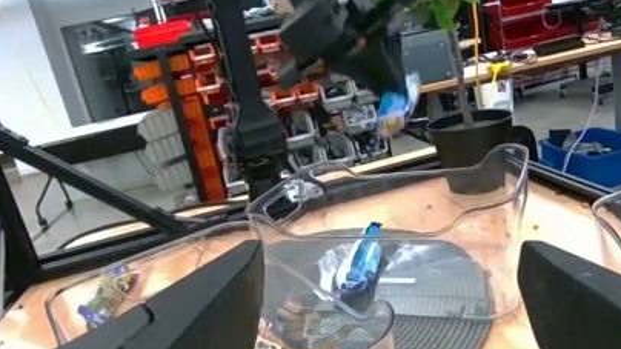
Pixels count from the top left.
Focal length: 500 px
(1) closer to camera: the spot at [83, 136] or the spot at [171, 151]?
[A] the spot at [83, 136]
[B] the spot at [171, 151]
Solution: B
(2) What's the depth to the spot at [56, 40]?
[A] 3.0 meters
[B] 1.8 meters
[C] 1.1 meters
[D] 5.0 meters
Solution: D
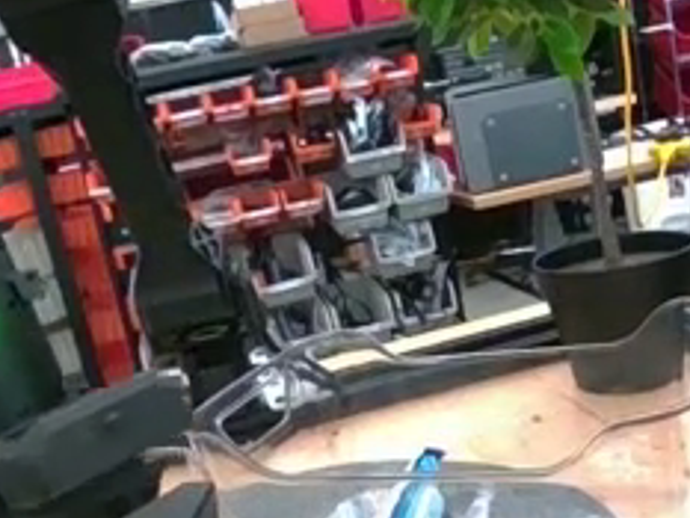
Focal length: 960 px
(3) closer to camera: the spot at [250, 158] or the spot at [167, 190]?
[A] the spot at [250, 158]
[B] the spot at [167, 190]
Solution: B
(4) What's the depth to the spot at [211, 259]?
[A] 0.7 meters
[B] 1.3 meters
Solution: A
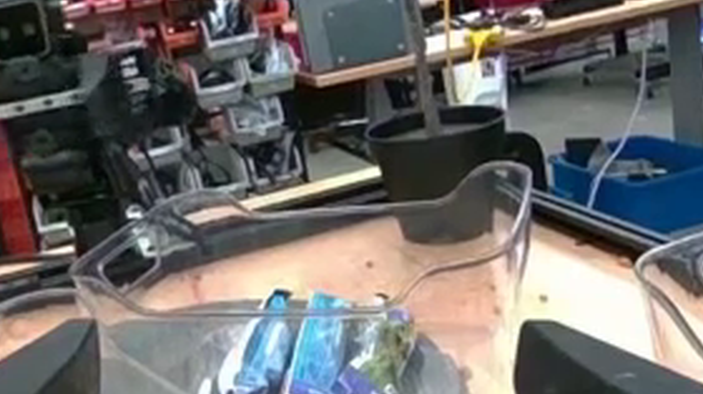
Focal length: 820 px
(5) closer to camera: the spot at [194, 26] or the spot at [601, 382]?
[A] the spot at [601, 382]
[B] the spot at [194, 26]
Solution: A
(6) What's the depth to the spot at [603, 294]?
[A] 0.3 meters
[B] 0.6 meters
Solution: B
